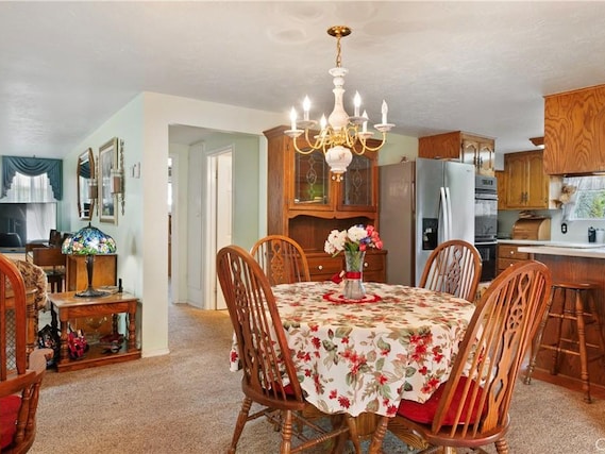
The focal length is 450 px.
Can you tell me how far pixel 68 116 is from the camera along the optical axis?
15.4 ft

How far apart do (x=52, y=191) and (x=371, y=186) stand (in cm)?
656

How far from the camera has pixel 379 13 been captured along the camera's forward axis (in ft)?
7.09

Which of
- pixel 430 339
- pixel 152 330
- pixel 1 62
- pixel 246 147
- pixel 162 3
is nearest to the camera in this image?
pixel 430 339

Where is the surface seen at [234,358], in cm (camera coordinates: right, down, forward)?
(-32, 61, 209)

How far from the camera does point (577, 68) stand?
2934mm

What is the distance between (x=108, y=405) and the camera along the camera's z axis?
2656 mm

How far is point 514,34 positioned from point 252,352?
2.13 meters

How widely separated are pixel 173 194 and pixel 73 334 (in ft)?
8.30

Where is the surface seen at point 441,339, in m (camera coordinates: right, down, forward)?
(0.51, 0.41, 1.63)

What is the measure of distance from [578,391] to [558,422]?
61 cm

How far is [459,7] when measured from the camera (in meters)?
2.10

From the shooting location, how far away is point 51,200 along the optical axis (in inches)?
332

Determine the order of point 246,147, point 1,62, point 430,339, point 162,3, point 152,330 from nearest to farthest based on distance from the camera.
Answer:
point 430,339
point 162,3
point 1,62
point 152,330
point 246,147

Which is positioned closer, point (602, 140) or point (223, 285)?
point (223, 285)

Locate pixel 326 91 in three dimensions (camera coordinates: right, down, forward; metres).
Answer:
(0.19, -1.05, 3.48)

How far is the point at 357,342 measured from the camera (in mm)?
1602

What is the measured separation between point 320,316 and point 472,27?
170 centimetres

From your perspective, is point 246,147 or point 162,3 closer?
point 162,3

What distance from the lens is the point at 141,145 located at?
11.9 ft

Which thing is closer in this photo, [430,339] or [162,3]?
[430,339]

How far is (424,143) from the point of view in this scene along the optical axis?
213 inches

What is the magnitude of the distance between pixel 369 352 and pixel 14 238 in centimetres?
820
